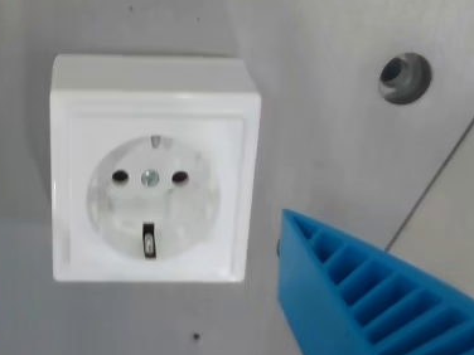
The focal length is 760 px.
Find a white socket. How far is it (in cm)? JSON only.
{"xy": [154, 134], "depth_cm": 22.1}
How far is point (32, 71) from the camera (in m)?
0.262
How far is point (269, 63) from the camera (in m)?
0.265
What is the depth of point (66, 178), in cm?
22.7
